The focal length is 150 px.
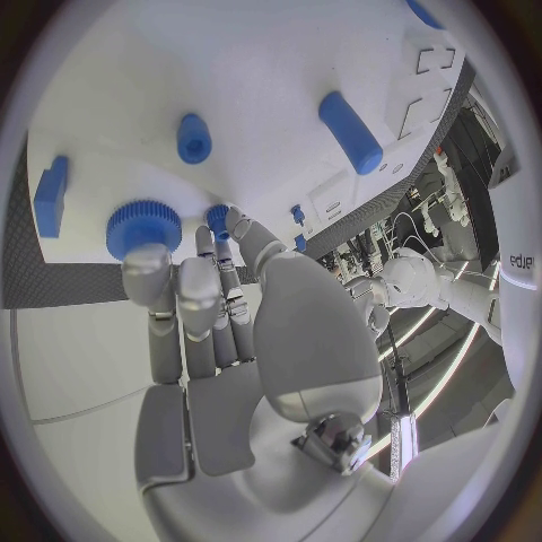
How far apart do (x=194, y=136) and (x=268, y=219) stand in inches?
5.68

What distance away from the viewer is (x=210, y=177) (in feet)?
0.314

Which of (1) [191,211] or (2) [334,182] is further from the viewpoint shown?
(2) [334,182]

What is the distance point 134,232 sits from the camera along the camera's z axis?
0.271 ft

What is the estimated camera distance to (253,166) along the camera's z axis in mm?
103

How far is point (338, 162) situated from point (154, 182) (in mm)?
162

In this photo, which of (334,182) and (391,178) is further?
(391,178)

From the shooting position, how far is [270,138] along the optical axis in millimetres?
85

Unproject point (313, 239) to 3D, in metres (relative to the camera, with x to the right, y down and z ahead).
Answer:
(0.121, -0.063, 0.369)

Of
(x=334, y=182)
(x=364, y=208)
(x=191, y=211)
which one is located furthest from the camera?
(x=364, y=208)

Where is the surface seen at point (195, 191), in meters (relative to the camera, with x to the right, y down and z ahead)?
(-0.051, -0.047, 0.100)

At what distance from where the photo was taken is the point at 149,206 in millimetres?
83

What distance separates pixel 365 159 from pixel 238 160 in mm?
78

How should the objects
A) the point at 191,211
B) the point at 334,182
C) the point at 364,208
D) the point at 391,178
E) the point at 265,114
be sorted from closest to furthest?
the point at 265,114
the point at 191,211
the point at 334,182
the point at 391,178
the point at 364,208

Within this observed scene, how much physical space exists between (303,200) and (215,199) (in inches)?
4.29

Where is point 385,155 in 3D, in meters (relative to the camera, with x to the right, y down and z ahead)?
(0.147, -0.114, 0.131)

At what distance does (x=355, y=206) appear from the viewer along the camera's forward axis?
0.259 m

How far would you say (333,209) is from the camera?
21.8cm

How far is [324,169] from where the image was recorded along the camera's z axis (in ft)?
0.453

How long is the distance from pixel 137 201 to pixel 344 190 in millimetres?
223

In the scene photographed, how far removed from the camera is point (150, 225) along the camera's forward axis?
0.090 m

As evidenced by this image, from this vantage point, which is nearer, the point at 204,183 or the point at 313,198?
the point at 204,183

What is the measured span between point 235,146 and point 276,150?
0.102ft
